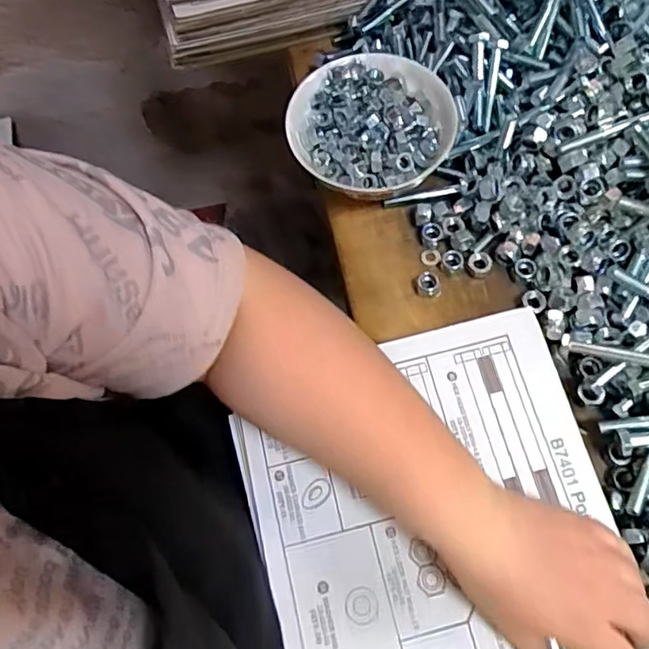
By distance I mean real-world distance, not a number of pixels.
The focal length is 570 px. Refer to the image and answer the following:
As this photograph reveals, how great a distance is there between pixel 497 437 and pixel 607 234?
0.567ft

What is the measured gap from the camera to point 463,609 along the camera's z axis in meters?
0.35

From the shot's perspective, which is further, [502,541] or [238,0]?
[238,0]

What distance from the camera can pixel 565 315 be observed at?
1.371 ft

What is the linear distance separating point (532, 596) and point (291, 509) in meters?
0.16

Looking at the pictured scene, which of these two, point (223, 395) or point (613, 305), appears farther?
point (613, 305)

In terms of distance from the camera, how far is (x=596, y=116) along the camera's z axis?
42.8cm

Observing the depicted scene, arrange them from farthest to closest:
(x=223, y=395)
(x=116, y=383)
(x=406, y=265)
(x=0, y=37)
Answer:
(x=0, y=37) → (x=406, y=265) → (x=223, y=395) → (x=116, y=383)

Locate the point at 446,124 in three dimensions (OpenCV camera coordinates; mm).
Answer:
(95, -156, 444)

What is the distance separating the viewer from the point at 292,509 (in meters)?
0.38

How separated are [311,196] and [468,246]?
1.962 ft

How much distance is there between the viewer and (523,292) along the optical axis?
1.450 ft

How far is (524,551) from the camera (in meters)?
0.30

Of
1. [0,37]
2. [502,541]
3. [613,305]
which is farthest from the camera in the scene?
[0,37]

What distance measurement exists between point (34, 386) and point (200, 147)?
2.737 ft

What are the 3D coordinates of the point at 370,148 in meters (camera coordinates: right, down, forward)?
(0.036, -0.138, 0.450)

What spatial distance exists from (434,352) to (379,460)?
0.12m

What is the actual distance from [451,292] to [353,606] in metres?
0.24

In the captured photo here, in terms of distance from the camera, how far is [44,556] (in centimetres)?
19.3

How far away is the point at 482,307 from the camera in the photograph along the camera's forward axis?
1.456ft

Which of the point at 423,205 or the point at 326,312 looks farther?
the point at 423,205

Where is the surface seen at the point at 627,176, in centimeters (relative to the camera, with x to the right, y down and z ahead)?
(22.5, -11.0, 41.7)

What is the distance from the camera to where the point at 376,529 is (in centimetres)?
37.0
